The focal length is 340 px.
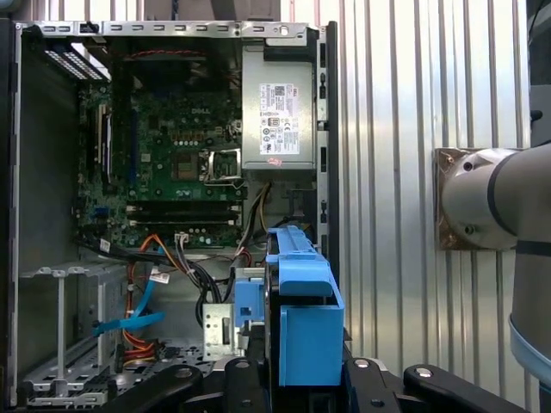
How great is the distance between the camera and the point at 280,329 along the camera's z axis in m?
0.11

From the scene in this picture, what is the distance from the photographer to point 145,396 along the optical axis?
0.09 meters

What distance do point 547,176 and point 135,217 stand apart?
510 mm

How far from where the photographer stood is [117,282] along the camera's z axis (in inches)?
16.43

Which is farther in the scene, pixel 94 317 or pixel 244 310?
pixel 94 317

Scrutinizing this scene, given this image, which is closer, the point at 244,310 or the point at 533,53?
the point at 244,310

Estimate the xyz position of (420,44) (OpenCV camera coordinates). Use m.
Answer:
(0.234, -0.265, 0.539)

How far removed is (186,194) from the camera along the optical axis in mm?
500

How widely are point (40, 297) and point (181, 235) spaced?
0.614 ft

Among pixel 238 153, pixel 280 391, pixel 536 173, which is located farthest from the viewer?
pixel 238 153

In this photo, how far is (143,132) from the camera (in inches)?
19.93

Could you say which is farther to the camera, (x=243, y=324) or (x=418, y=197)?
(x=418, y=197)

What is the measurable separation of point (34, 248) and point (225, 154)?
268 mm

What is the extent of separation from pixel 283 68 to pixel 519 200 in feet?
1.01

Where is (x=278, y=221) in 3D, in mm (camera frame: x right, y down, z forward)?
(8, 17, 515)

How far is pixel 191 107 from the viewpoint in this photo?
0.51 metres

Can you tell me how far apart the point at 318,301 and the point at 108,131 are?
41.5cm

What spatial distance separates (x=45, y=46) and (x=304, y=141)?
31.1cm

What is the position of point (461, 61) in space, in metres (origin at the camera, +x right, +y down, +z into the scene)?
(0.301, -0.238, 0.539)

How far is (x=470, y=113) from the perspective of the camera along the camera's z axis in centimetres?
53.7

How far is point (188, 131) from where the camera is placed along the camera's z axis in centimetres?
50.7

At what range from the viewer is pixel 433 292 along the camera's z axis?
529mm

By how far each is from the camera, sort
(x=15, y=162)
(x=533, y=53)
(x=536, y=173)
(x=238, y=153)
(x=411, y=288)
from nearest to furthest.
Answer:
(x=15, y=162) → (x=536, y=173) → (x=238, y=153) → (x=411, y=288) → (x=533, y=53)
